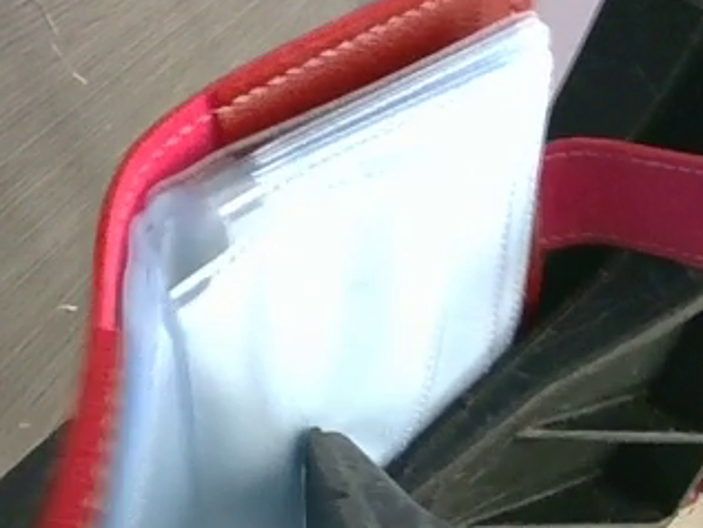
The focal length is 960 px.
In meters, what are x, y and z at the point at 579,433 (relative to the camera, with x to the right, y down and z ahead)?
(0.041, 0.031, 0.181)

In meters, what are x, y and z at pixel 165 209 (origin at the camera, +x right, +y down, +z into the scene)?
(-0.022, -0.006, 0.111)

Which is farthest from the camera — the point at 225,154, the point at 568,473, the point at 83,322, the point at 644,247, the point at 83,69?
the point at 83,69

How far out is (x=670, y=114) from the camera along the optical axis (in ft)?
0.646

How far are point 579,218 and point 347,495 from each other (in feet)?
0.281

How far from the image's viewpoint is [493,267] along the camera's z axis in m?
0.154

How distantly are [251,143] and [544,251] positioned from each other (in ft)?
0.264

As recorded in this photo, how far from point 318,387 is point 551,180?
67 millimetres

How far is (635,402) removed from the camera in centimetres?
19.5

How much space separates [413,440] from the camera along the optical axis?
163 millimetres

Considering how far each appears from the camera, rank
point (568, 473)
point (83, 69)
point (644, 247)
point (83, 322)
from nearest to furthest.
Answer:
point (644, 247), point (568, 473), point (83, 322), point (83, 69)

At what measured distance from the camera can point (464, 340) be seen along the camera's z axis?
15.9 cm

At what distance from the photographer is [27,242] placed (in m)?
0.320

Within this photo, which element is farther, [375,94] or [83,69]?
[83,69]

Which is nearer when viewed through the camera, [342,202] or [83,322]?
[342,202]

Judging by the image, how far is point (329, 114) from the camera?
0.398 feet

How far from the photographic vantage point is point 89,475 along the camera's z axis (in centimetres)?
9.0

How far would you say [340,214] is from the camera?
0.400 feet

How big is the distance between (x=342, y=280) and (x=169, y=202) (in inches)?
1.09

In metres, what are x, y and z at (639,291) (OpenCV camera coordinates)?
(0.049, 0.005, 0.175)

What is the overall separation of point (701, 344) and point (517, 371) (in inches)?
1.79

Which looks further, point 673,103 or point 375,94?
point 673,103
